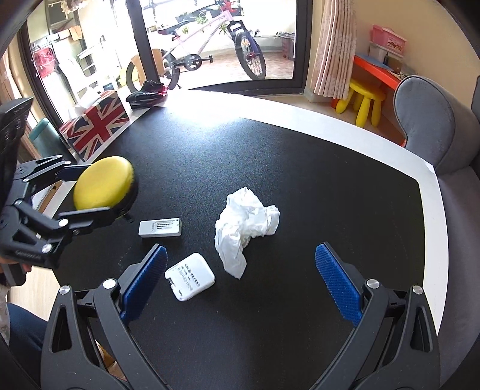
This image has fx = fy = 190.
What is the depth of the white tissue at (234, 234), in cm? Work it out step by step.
Physical span ≈ 6.8 cm
Endpoints: (219, 255), (260, 201)
Apparent span = sqrt((260 - 219)^2 + (255 - 201)^2) = 68 px
Depth = focal length * physical span / apparent span = 190 * 6.8 / 68 = 19.0 cm
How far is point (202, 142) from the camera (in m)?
0.302
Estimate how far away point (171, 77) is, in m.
1.207
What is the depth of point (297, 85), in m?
1.188
